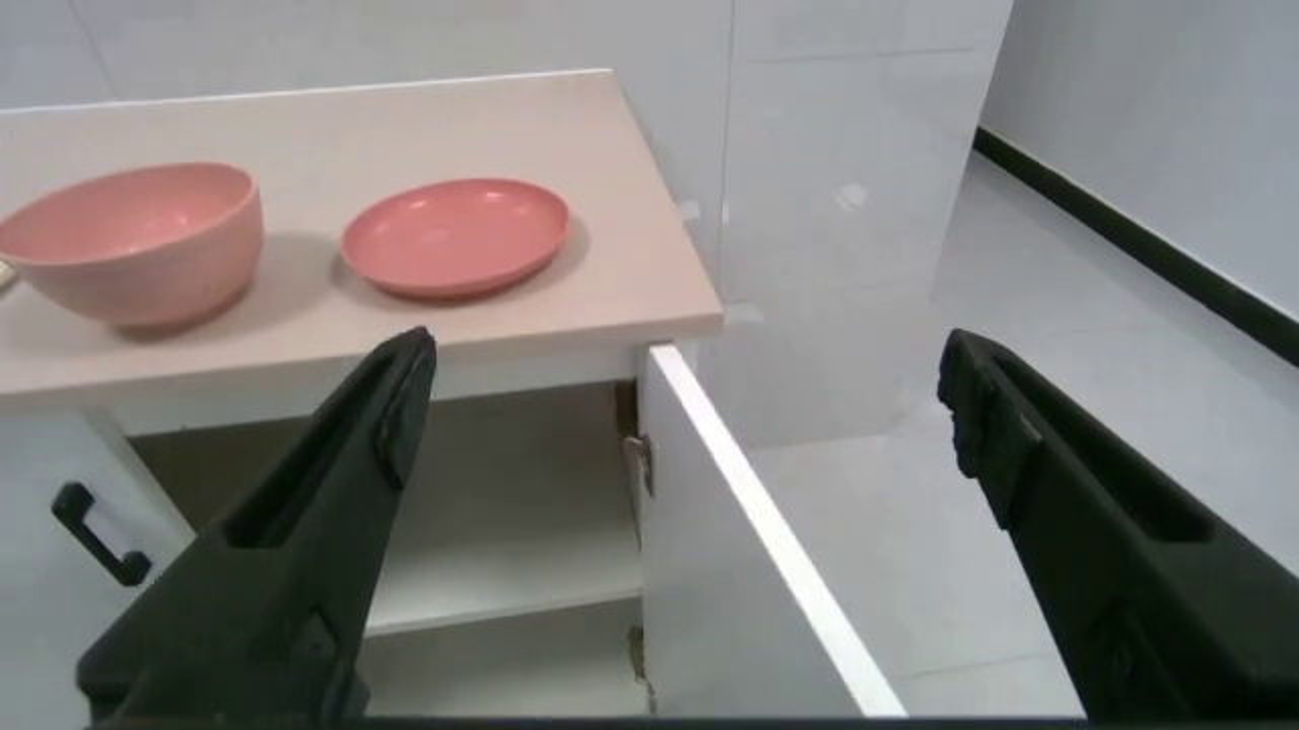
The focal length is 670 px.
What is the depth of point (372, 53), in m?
0.83
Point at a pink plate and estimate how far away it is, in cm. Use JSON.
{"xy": [457, 236], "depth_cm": 50.6}
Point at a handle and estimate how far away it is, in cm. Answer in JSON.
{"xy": [74, 499], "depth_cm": 46.5}
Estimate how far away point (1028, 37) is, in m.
1.83
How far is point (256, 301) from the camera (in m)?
0.46
